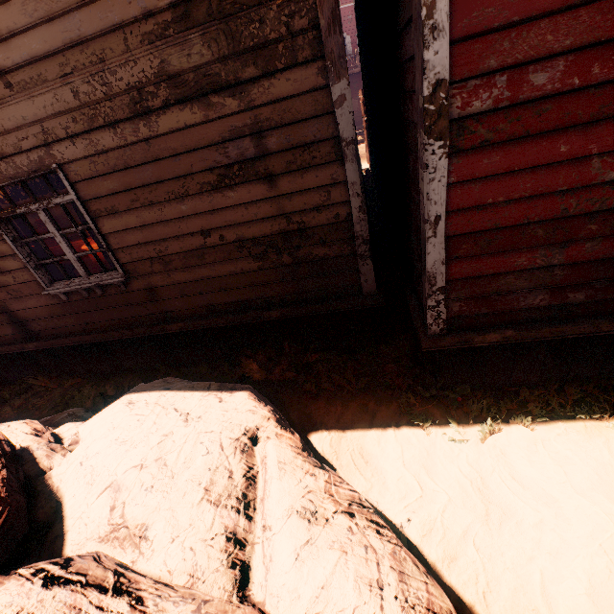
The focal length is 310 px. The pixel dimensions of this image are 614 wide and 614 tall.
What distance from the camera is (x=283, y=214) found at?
357cm

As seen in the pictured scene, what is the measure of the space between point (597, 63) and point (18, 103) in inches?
198

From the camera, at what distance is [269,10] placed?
259cm

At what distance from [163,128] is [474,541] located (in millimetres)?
4791

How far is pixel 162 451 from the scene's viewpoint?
2738mm

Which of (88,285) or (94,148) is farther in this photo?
(88,285)

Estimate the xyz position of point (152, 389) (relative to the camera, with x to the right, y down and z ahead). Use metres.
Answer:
(-1.92, 1.03, 3.80)

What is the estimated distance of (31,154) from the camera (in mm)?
3521

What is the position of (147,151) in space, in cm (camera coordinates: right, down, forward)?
(-174, -170, 335)

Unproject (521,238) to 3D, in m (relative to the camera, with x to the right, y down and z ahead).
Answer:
(1.76, -0.56, 2.52)

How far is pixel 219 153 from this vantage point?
129 inches

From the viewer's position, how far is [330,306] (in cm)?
409

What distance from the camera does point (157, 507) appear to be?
7.46 ft

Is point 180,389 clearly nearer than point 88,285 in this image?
Yes

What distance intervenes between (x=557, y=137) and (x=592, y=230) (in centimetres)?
83

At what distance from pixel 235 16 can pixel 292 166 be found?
4.16 ft

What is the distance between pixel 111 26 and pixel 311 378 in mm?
4348

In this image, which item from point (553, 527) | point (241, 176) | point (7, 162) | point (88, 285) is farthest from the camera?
point (88, 285)

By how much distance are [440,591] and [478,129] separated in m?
3.03

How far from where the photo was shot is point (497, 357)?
11.1 ft

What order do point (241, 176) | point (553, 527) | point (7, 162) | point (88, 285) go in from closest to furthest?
point (553, 527), point (241, 176), point (7, 162), point (88, 285)

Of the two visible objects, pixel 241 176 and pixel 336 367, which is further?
pixel 336 367

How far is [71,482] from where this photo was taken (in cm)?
274
